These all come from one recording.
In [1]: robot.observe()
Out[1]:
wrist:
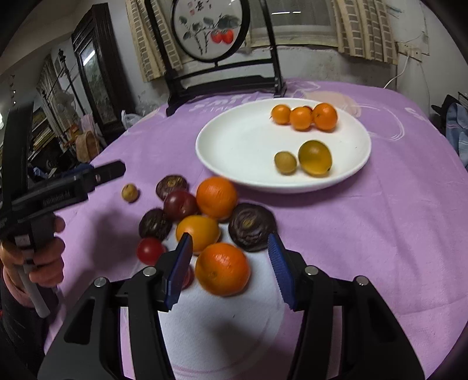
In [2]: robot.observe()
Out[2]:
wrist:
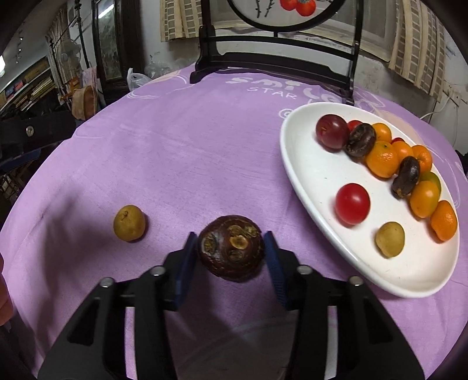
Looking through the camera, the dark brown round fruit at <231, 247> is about 10.0 centimetres away.
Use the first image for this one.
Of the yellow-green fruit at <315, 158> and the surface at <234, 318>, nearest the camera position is the surface at <234, 318>.
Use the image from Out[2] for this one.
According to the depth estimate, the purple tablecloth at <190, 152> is 18.5 centimetres from the camera.
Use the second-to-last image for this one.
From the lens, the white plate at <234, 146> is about 27.4 centimetres away.
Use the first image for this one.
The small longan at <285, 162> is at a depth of 19.2 centimetres.
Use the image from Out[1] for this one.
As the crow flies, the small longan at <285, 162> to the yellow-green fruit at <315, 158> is 3.4 centimetres.
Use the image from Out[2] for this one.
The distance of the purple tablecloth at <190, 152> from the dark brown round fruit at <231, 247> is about 12.1 centimetres.
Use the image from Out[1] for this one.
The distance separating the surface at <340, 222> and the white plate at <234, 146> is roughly 18.8 centimetres.
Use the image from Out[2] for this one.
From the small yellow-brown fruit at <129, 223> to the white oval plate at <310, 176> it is 15.2 centimetres.
